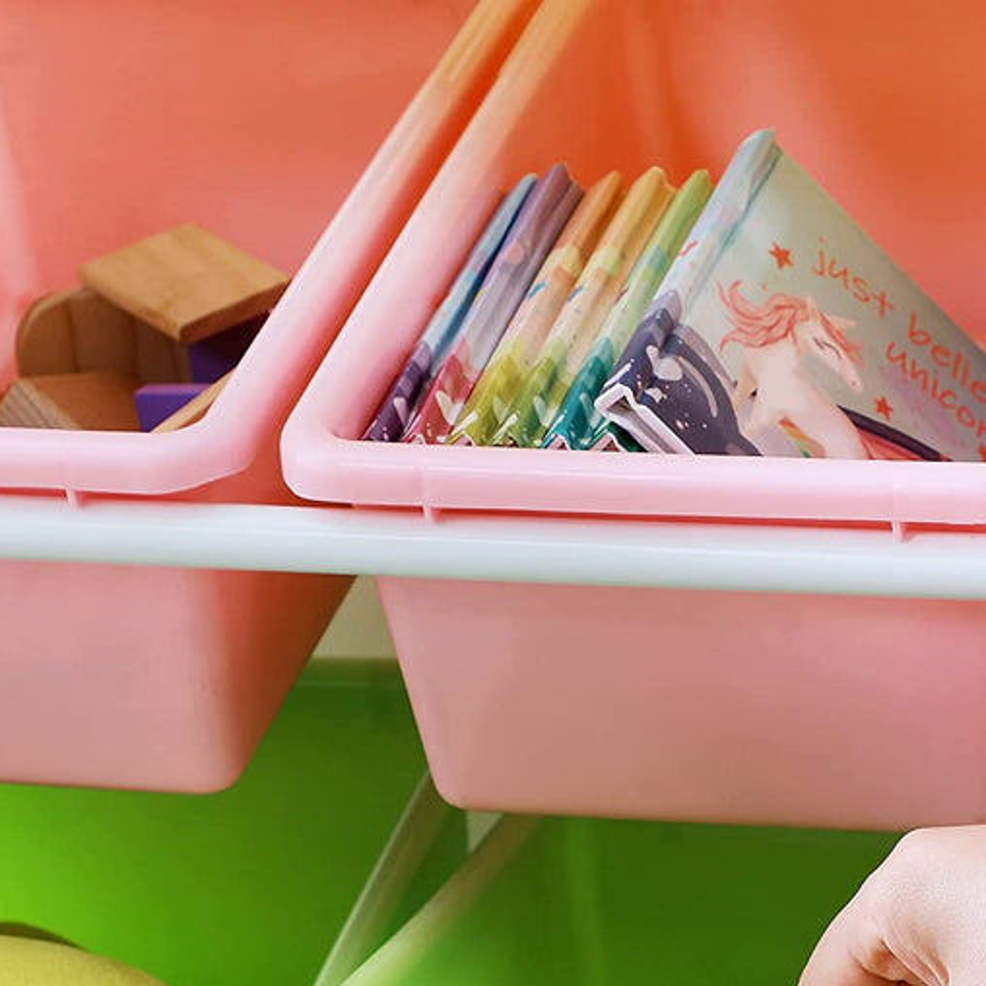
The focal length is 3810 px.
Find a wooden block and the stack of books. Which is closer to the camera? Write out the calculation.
Wooden block: pixel (185, 282), depth ≈ 115.2 cm
Stack of books: pixel (697, 328), depth ≈ 98.3 cm
Compare the depths: 98.3 < 115.2
Closer to the camera: stack of books
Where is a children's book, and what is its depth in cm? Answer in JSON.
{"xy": [804, 340], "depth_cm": 100.8}
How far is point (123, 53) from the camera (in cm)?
123.0
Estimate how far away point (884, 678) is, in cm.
95.9
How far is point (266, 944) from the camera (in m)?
1.324
